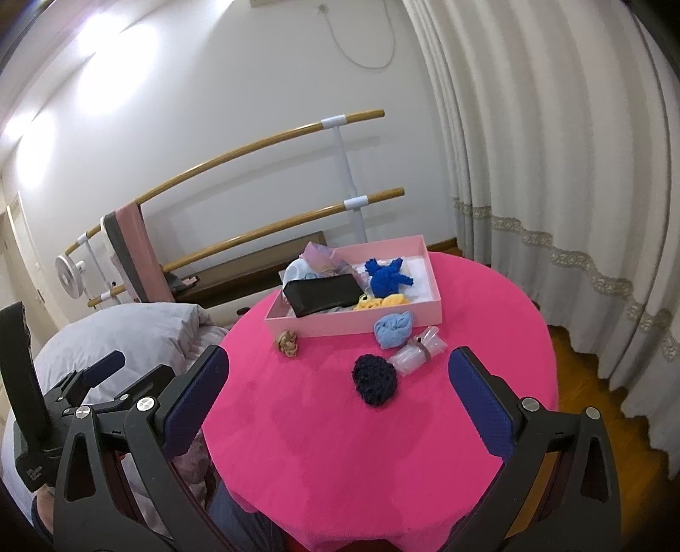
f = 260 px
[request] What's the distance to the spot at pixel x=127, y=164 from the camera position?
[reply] 132.4 centimeters
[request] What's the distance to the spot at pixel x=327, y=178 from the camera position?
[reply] 166.7 centimeters
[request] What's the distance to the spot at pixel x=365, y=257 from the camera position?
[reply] 61.3 centimeters
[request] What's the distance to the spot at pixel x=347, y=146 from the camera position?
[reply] 158.7 centimeters
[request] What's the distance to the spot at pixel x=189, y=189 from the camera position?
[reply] 153.4 centimeters
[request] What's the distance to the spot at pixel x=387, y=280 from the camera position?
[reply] 46.0 centimeters
